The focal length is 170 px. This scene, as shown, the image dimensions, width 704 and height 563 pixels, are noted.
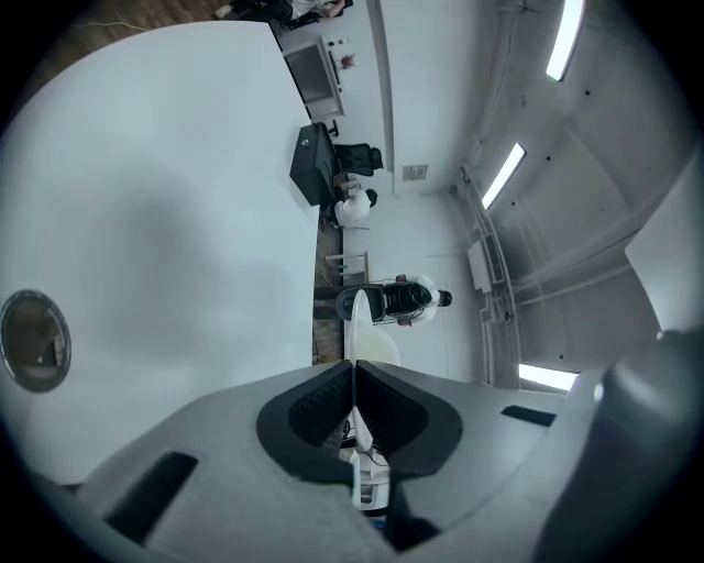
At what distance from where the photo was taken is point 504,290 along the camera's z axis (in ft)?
6.69

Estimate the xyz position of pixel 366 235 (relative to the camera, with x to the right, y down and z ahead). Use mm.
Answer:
(287, -910, 3279)

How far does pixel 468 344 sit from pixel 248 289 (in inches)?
132.19

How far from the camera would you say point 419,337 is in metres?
2.67

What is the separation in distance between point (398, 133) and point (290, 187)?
2.86 m

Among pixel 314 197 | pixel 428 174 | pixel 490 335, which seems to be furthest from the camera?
pixel 428 174

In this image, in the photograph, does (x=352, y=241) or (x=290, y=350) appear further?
(x=352, y=241)

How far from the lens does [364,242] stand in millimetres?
3253

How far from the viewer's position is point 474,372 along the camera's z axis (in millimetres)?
2360

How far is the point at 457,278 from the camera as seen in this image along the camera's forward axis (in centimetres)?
281.2

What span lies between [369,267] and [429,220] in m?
1.94

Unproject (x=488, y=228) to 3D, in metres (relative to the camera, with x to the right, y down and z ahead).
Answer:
(2.296, -0.892, 2.280)

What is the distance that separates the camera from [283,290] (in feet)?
1.04

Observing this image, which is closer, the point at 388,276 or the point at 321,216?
the point at 321,216

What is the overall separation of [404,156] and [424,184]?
2.812 ft

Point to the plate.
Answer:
[358,320]

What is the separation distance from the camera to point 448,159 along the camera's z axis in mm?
2466

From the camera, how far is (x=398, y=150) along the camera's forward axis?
7.767 ft
